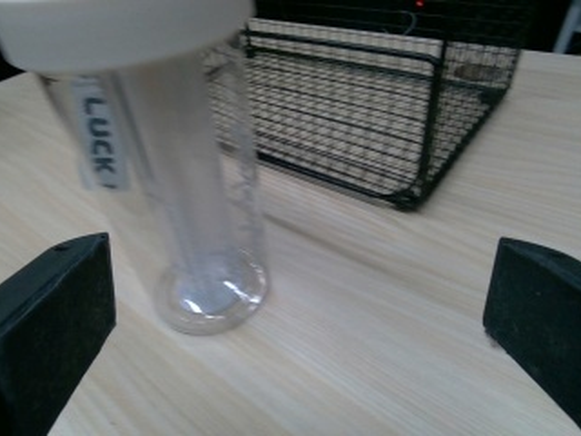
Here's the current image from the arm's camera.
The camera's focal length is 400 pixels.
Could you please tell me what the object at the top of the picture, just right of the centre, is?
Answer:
A black wire basket
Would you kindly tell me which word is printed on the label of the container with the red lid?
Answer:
The container's lid is actually white, and its label reads "LUCK".
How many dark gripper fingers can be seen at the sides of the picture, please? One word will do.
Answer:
Two
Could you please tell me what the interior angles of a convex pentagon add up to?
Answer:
540 degrees
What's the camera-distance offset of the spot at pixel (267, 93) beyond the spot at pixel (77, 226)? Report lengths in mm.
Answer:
139 millimeters
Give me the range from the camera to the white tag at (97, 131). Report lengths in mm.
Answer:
130 millimeters
